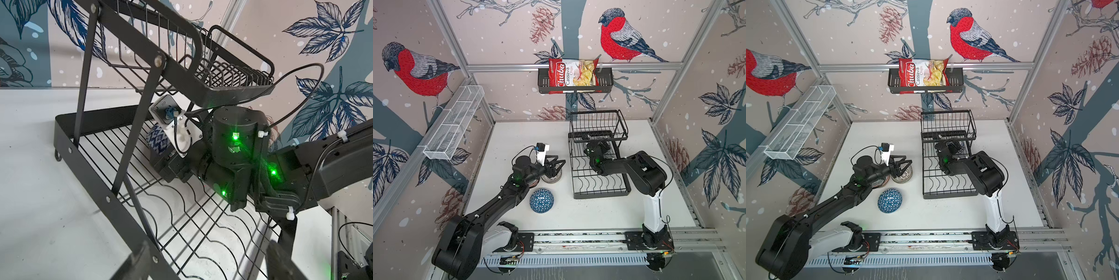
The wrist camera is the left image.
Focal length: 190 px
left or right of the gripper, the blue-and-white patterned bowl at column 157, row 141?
left
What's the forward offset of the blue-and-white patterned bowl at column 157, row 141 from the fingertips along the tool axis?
28.7 cm
